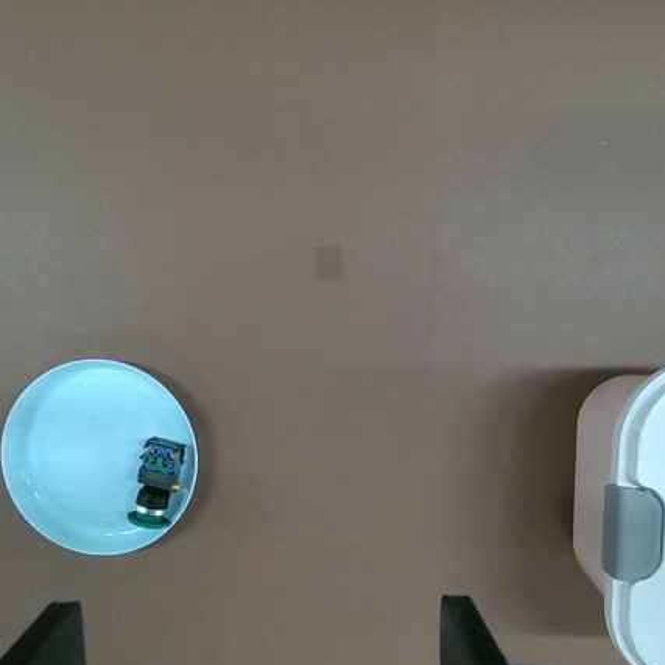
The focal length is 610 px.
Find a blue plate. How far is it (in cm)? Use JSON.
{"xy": [78, 427], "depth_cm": 57.0}
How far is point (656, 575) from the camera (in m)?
0.41
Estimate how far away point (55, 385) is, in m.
0.56
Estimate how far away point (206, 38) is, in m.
0.53
